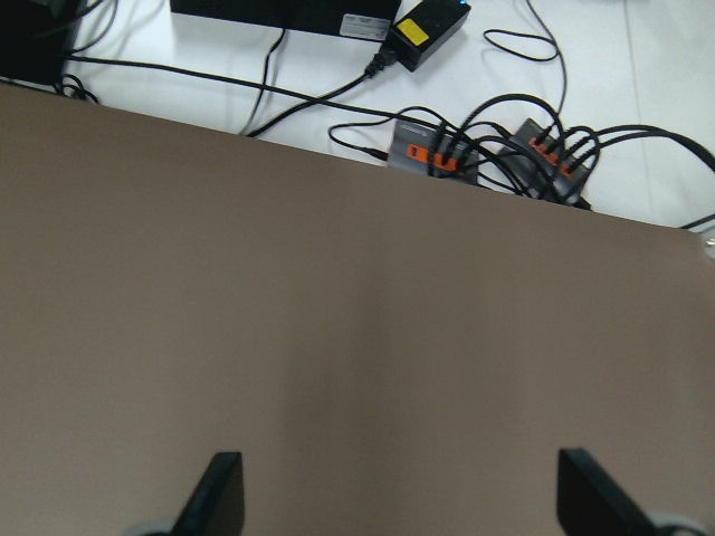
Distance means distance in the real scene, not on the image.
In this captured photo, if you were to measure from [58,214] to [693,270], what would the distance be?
604 mm

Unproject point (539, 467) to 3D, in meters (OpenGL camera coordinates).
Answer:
(0.144, -0.156, -0.412)

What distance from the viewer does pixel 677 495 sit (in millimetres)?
458

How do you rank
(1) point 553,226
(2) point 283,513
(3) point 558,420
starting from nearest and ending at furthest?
(2) point 283,513
(3) point 558,420
(1) point 553,226

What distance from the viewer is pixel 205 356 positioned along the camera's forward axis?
33.1cm

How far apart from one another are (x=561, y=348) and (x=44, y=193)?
41.8 cm

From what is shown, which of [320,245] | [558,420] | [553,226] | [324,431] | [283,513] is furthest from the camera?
[553,226]

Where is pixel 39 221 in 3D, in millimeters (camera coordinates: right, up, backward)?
(-191, 29, -311)

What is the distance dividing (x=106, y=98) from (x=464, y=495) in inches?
16.35

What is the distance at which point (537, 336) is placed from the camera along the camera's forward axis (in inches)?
18.02

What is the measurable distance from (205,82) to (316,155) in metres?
0.129

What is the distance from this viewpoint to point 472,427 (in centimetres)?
40.0

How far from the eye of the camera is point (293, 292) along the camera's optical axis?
0.369m

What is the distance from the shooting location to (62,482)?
0.281 m

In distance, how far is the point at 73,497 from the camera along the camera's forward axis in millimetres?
281

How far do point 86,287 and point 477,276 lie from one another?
0.977 ft

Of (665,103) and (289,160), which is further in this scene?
(665,103)

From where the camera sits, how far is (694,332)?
54.2 cm

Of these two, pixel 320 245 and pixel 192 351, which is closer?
pixel 192 351

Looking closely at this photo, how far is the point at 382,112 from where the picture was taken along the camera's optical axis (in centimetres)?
48.9

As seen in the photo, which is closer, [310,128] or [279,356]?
[279,356]

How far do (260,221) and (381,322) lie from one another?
117mm

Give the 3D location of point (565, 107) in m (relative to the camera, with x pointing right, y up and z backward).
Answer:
(0.261, 0.204, -0.653)
